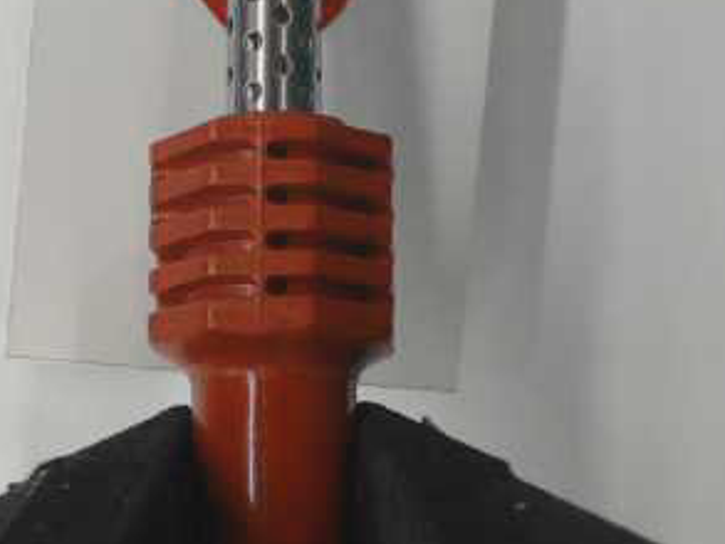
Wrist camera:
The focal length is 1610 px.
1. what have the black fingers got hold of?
the orange-red handle of a tool
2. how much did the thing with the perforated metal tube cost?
i can't tell its price from a photo.
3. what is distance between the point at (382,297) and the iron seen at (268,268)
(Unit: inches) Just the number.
0.5
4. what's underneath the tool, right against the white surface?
a flat, pale grey sheet is lying under it on the white surface.
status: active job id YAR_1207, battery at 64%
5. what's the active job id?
the active job id is YAR_1207.
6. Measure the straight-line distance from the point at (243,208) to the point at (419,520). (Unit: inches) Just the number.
1.9
